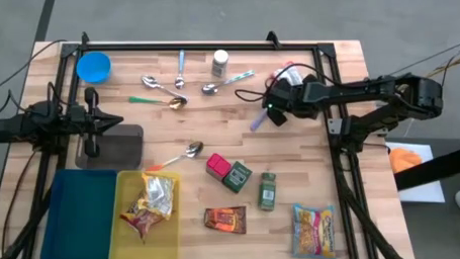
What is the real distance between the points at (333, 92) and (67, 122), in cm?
68.2
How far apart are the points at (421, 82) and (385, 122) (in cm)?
13.9
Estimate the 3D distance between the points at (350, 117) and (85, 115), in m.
0.73
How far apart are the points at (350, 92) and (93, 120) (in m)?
0.66
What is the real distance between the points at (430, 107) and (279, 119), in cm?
41.1
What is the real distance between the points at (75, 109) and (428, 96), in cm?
79.8
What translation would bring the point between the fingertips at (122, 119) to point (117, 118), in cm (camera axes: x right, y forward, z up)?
-1.3, -0.7, 0.3
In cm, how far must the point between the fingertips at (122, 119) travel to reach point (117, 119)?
1.5
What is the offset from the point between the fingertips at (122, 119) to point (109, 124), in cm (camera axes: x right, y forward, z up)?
-3.2, -1.7, -1.2
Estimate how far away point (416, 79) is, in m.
0.70
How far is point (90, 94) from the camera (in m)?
0.88
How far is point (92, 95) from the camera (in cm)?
88.2
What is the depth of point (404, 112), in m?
0.69
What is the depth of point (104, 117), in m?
0.88
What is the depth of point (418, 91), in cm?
68.7
